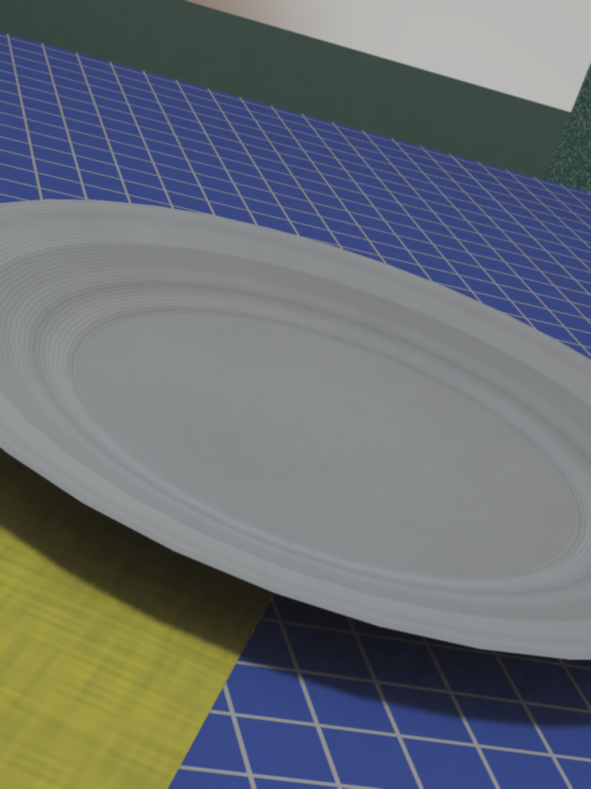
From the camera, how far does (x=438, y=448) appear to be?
0.461 metres

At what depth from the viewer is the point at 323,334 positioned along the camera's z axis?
0.520m

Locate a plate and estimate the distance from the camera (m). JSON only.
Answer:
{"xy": [302, 419], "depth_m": 0.448}

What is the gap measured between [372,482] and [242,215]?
0.241m

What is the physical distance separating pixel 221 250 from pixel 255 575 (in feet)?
0.756

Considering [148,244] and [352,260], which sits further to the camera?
[352,260]

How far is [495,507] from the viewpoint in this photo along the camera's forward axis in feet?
1.427

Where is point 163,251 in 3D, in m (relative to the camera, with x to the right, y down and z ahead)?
(-0.045, -0.049, 0.518)

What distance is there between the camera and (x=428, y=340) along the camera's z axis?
20.98 inches

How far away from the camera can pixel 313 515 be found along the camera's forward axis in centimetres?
39.3

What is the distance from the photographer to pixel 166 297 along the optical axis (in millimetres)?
498

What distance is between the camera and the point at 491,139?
430.2 cm

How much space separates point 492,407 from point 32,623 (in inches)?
9.06

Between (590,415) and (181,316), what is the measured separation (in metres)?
0.141

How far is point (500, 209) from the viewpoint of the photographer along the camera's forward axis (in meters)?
0.800

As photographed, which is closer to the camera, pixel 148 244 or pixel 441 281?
pixel 148 244

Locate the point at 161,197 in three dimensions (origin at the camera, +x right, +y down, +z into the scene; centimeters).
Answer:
(-5.5, -8.1, 62.3)
